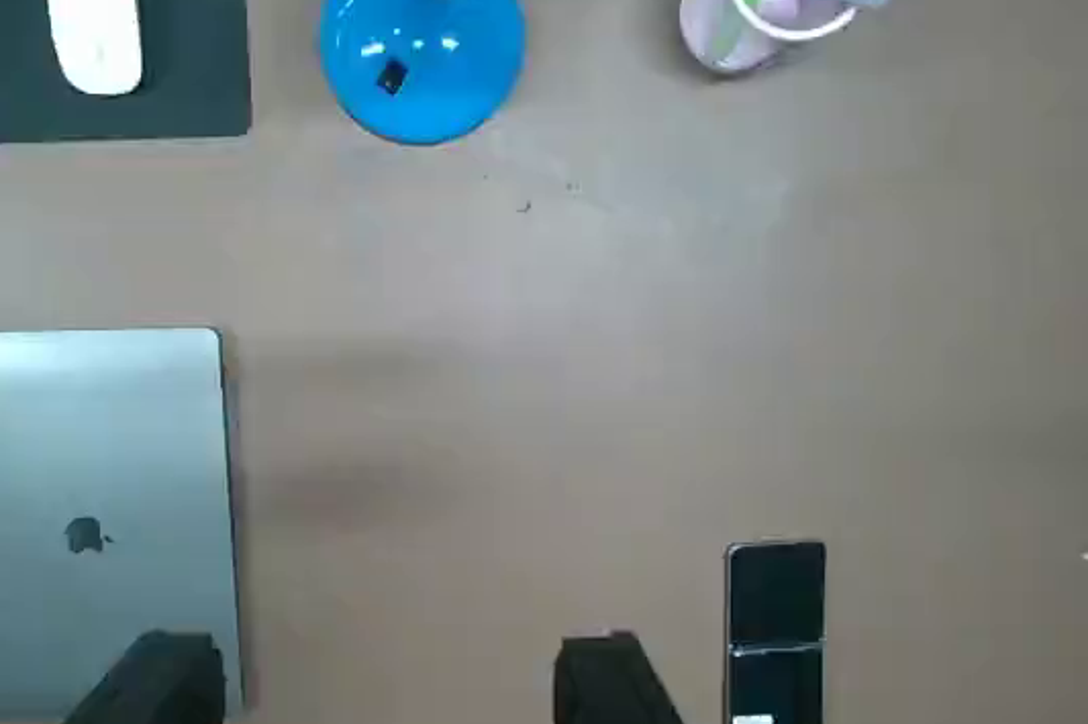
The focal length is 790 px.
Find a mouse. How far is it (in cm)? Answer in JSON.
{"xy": [94, 5], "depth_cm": 51.8}
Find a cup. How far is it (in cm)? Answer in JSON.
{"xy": [727, 35], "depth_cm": 49.5}
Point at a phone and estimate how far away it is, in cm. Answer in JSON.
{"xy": [774, 643], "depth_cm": 61.1}
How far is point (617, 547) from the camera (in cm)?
59.9
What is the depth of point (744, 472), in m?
0.590
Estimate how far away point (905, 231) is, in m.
0.563
